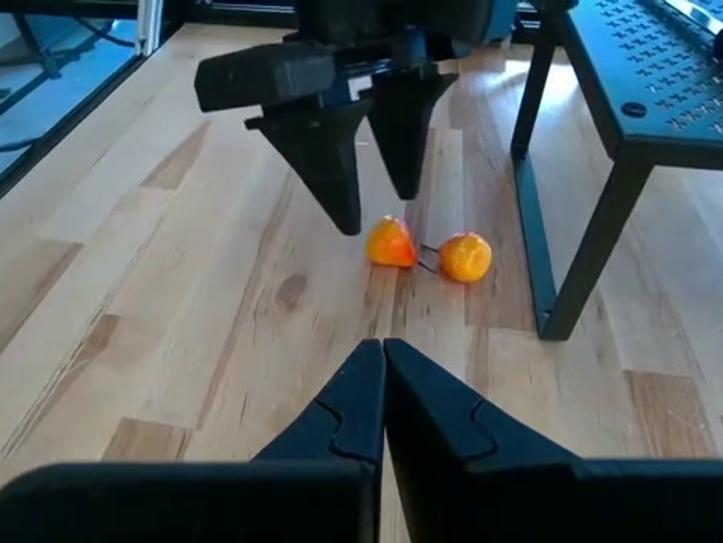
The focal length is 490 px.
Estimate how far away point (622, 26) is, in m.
0.271
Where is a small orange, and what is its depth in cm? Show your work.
Location: (464, 251)
Edge pixels: (448, 240), (483, 275)
Apparent size = √((483 − 448)² + (275 − 240)²) = 49 px
Actual size ≈ 3.1 cm
Distance = focal length × actual size ÷ apparent size = 490 × 3.1 ÷ 49 = 31.0 cm
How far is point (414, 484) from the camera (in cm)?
7.7
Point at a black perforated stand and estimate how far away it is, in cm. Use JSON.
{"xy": [686, 113], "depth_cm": 20.1}
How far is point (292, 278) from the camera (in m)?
0.321
